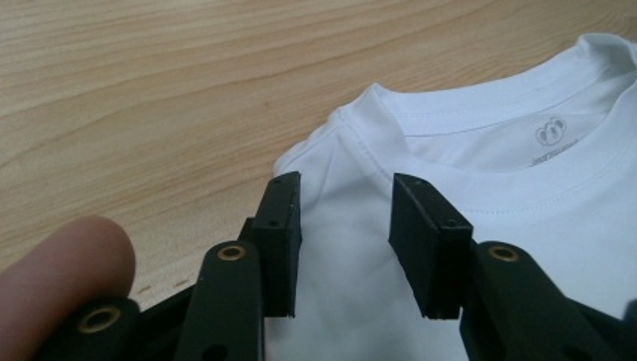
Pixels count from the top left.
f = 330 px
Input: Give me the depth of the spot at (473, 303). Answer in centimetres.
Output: 6.8
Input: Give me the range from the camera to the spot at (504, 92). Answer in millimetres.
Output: 148
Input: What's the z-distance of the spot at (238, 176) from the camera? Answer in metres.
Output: 0.121
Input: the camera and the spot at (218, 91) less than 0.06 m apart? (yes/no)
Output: no
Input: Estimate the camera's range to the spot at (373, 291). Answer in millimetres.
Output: 91
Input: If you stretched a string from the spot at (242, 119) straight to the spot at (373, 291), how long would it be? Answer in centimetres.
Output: 8.3
